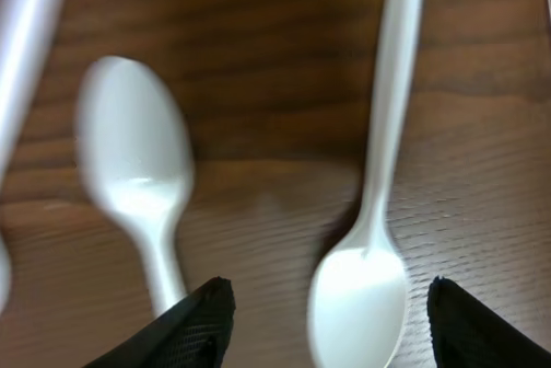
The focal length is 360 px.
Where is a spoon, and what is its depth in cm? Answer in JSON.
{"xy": [135, 159], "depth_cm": 13.0}
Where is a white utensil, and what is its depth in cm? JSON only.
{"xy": [28, 4], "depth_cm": 12.1}
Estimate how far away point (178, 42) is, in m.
0.125
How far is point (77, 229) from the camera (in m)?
0.140
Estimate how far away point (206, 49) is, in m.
0.126
